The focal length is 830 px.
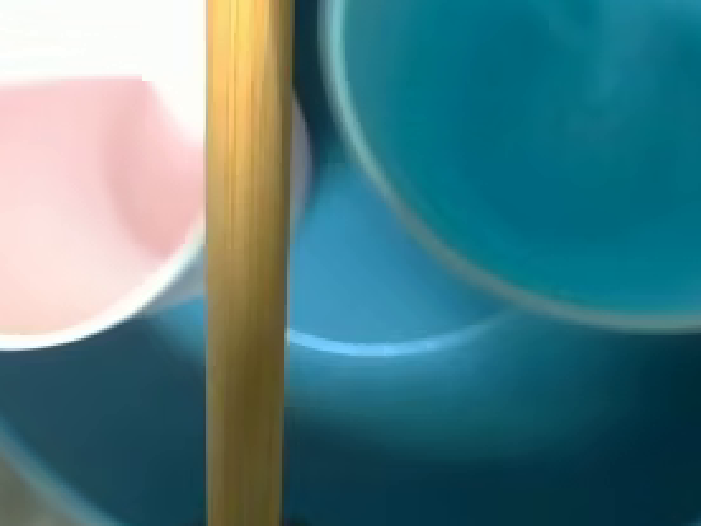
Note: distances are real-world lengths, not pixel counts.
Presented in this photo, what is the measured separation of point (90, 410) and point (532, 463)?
0.092 metres

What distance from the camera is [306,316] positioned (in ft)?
0.644

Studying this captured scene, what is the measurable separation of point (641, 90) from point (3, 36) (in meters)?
0.126

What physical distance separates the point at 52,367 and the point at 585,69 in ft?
0.425

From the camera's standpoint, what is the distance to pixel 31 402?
0.164m

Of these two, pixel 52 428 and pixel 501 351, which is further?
pixel 501 351

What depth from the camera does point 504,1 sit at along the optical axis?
0.572 feet

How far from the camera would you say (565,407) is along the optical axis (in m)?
0.175

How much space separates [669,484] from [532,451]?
0.030 m

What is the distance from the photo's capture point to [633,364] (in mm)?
172

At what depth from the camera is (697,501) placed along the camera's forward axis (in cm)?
14.0

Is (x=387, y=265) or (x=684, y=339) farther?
(x=387, y=265)

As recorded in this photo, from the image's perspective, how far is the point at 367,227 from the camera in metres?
0.195

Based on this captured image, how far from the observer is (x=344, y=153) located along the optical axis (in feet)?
0.644

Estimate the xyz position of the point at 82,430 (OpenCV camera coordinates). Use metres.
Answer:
(-0.056, 0.035, 0.166)

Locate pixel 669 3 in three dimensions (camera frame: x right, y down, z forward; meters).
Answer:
(0.062, -0.051, 0.176)

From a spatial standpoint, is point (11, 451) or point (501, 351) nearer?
point (11, 451)

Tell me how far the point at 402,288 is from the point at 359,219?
1.9 cm

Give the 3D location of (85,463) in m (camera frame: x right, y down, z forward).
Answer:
(-0.054, 0.041, 0.160)

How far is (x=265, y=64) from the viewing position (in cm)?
7.3
